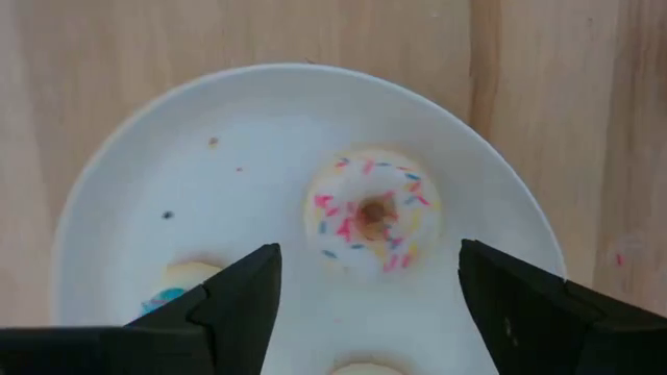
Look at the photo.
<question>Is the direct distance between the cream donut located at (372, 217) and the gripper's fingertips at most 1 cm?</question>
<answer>No.</answer>
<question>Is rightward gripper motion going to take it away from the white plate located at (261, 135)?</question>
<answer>Yes.</answer>
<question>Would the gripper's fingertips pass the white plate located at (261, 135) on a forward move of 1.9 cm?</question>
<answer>No.</answer>
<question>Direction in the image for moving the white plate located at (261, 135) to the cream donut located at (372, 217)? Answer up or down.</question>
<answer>Down.</answer>
